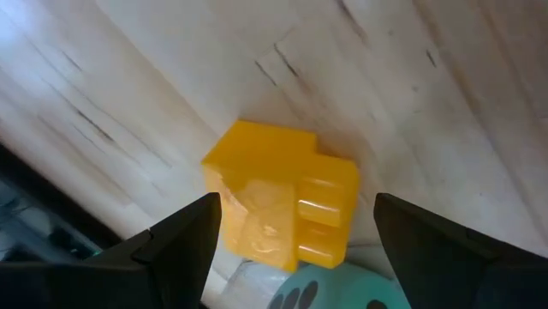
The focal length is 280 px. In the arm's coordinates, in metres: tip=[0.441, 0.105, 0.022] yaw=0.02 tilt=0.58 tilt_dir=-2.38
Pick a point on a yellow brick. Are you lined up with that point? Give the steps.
Yellow brick: at (282, 204)
Where the gripper would land: (301, 205)
Offset right in the picture ≈ -0.006 m
Offset up in the picture ≈ 0.003 m
Picture right, in the arm's axes = (cos(yaw), sin(yaw)) = (cos(0.02), sin(0.02)) = (1.000, 0.020)
Picture up, in the arm's axes = (-sin(yaw), cos(yaw)) = (-0.020, 1.000)
Move = offset right × picture right + offset up × picture up = -0.006 × (1.000, 0.020) + 0.003 × (-0.020, 1.000) = (-0.006, 0.003) m
Target = tip + move = (0.441, 0.105) + (-0.006, 0.003) = (0.435, 0.108) m
Length of the move = √((-0.006)² + 0.003²) = 0.007 m
Lined up (within 0.02 m)? 0.007 < 0.02, so yes
